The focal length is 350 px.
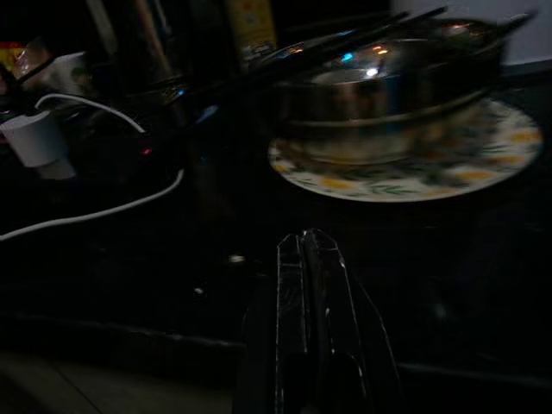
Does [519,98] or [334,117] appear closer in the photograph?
[334,117]

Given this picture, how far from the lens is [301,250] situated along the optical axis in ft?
0.294

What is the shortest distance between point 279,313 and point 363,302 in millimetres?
18

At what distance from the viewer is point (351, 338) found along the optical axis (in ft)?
0.214

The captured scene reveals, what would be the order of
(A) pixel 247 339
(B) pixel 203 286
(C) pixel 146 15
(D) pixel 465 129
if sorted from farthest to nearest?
(C) pixel 146 15, (D) pixel 465 129, (B) pixel 203 286, (A) pixel 247 339

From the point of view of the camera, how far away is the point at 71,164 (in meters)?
0.308

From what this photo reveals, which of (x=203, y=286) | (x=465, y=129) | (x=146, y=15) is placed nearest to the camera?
(x=203, y=286)

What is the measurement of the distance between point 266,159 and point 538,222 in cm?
20.4

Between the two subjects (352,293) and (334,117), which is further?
(334,117)

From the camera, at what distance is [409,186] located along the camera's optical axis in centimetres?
22.3

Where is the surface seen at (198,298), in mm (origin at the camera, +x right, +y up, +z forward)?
(-44, -51, 185)

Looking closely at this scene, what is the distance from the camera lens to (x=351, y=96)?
0.216m

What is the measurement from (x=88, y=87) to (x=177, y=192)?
46.1 cm

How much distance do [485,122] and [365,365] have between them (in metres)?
0.272

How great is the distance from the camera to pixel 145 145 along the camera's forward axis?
327 millimetres

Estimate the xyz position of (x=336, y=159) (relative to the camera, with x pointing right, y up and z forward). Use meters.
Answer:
(0.041, 0.032, 0.254)

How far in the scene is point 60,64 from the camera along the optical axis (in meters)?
0.572

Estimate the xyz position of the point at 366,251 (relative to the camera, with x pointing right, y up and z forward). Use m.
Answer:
(0.048, -0.027, 0.194)

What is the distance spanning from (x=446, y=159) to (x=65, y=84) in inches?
24.10

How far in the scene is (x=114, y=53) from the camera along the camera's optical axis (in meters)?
0.459

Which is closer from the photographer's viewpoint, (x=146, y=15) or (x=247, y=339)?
(x=247, y=339)

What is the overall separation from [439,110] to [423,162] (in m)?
0.037

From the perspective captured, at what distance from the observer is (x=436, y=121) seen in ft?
0.748
